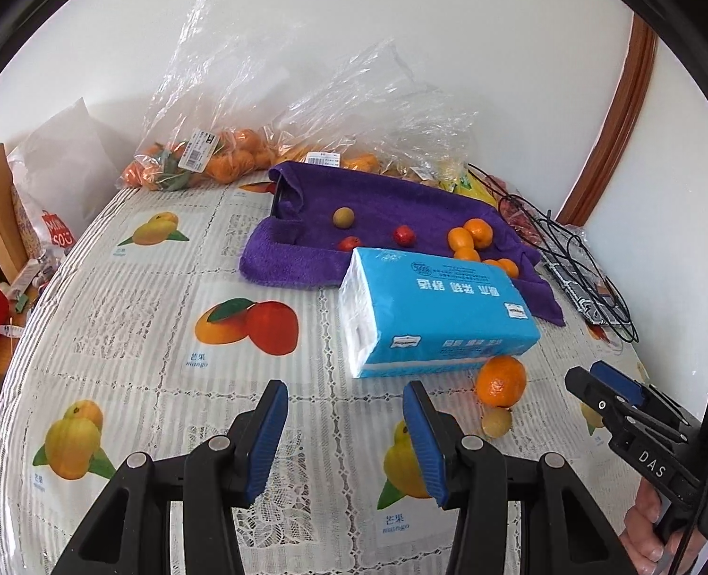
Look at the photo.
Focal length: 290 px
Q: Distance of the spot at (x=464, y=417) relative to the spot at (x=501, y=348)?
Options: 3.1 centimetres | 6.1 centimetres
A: 6.1 centimetres
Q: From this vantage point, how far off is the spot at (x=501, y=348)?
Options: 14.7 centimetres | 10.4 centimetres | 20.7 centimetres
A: 20.7 centimetres
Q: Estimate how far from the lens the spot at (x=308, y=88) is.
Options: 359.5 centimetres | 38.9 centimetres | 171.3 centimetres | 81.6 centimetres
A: 38.9 centimetres
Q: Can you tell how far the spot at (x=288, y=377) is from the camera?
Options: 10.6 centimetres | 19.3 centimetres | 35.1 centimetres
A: 19.3 centimetres
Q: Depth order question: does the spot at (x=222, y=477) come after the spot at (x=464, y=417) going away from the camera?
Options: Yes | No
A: No
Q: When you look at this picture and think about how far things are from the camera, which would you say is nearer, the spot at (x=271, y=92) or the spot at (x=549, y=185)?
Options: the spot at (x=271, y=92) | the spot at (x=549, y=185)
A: the spot at (x=271, y=92)
